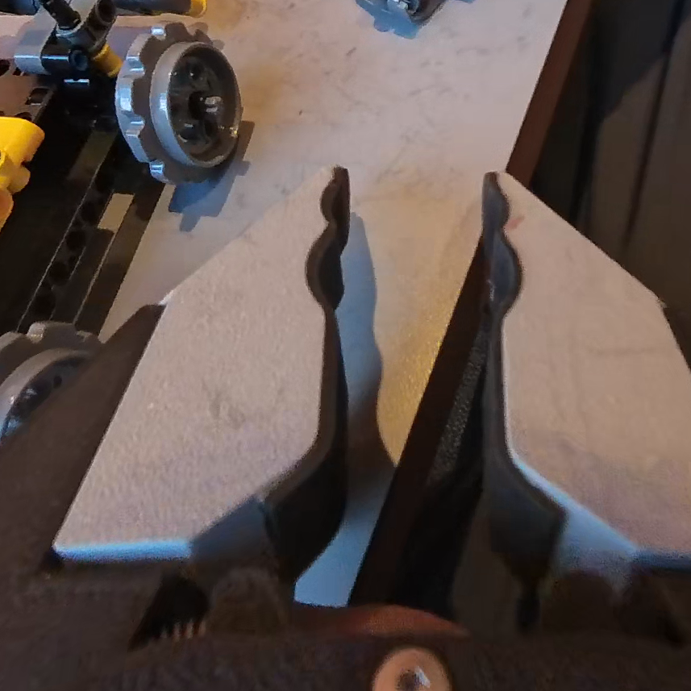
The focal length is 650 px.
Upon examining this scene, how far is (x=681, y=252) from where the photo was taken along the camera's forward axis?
0.22m

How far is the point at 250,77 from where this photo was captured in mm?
188

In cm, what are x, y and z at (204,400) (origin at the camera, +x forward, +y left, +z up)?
(8.4, 1.6, -0.5)

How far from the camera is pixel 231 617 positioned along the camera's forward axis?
0.06m

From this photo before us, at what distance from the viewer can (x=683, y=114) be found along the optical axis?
238mm

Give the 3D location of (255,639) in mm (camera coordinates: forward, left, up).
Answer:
(59, 6, -23)

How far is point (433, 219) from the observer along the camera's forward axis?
0.510 ft

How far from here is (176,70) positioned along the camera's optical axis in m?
0.15

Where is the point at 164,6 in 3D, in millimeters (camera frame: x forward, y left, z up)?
(171, 48, 94)

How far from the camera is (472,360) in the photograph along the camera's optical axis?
0.16 m

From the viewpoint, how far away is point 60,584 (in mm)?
69

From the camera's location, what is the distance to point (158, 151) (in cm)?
15.4
